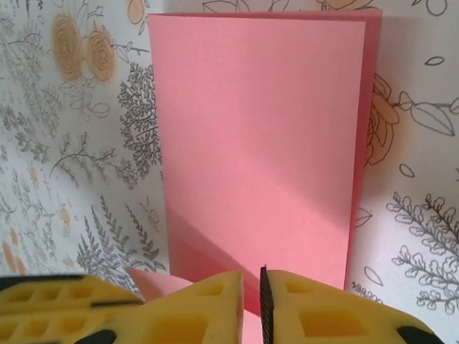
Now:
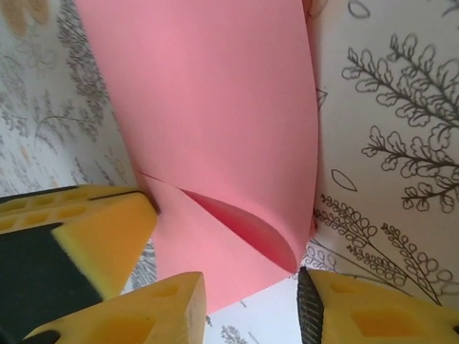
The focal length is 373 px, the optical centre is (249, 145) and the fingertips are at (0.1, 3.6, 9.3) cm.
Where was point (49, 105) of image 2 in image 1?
[85, 146]
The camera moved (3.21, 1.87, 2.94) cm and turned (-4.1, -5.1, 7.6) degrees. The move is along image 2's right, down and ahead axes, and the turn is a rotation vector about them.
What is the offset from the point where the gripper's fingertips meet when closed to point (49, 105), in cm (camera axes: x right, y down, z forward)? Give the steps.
Same point in image 1: (85, 146)
Lens distortion: small
Without the rotation = (85, 146) rotated by (4.1, 5.1, -7.6) degrees = (123, 139)
Shift in x = 123 − 49 = 74 px
Pixels from centre = 123 − 249 = -126 px
Depth = (focal length × move right − pixels from centre × move ahead) ÷ shift = (373 × 3.21 − (-126) × 2.94) ÷ 74 = (1197.33 − (-370.44)) ÷ 74 = 1567.77 ÷ 74 = 21.2 cm
Right of the camera = (x − centre x) × depth ÷ focal length = (49 − 249) × 21.2 ÷ 373 = -11.4 cm
Down from the camera = (y − centre y) × depth ÷ focal length = (105 − 145) × 21.2 ÷ 373 = -2.3 cm
Offset = (right, down, depth) − fingertips = (-11.4, -2.3, 21.2) − (0.1, 3.6, 9.3) = (-11.5, -5.9, 11.9) cm
Between the fingers? no
